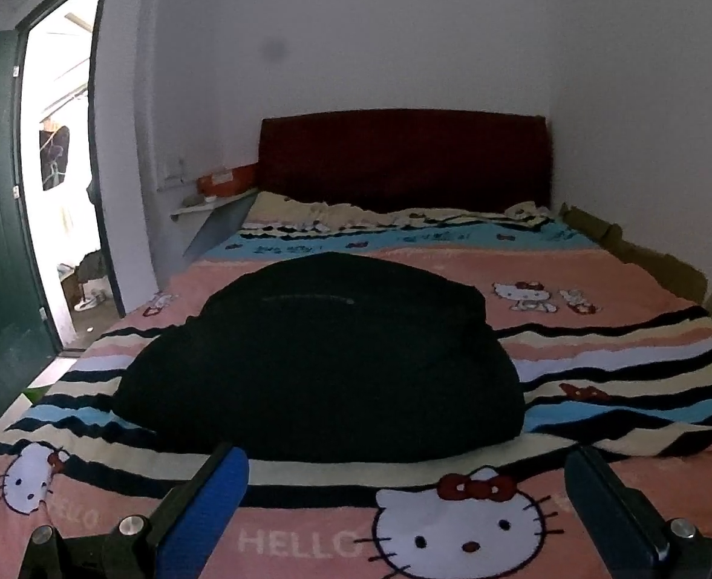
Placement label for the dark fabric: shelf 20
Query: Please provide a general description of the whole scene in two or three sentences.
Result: The photo shows a bedroom with a bed covered in a striped, pink-toned sheet bearing Hello Kitty designs, and a dark, bunched piece of fabric resting on it. A dark red headboard stands against the pale wall, and an open doorway is visible on the left. Two gripper fingers extend into the view from the bottom edge.
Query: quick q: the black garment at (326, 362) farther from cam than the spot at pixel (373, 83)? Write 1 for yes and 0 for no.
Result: 0
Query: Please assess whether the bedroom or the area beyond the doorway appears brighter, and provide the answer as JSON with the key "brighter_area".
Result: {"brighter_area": "the area beyond the doorway"}
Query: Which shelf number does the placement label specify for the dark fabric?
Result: The label specifies shelf 20.
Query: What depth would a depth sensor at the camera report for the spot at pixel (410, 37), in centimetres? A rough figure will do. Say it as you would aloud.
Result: One hundred sixty-three centimetres.
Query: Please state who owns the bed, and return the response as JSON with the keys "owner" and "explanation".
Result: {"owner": null, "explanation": "The owner of the bed cannot be determined from the photo."}
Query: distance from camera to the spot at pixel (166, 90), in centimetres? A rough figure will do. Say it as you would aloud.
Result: One hundred thirty-six centimetres.
